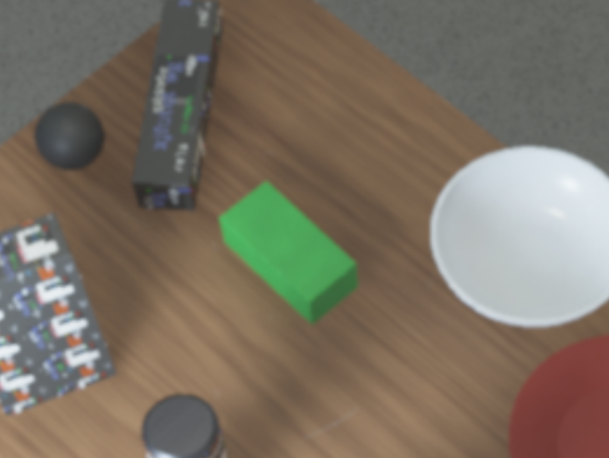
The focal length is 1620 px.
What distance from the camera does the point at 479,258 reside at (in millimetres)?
1310

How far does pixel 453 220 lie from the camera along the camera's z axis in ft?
4.296

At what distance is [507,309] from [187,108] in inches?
12.38

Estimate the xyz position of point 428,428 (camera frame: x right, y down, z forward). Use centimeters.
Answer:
(9.5, 15.3, 124.2)

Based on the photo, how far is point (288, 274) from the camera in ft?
4.179

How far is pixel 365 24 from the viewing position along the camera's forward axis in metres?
2.547

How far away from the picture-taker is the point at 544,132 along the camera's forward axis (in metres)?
2.424

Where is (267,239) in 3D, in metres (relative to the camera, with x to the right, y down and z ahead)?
(-0.029, 0.008, 1.291)

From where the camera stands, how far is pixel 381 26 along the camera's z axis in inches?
100.11

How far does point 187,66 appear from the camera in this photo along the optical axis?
1383 mm

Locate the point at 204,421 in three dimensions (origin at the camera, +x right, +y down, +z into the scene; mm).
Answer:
(-68, 131, 1111)

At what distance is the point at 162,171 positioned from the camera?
4.363 feet

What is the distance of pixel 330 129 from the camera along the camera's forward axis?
1.390 meters
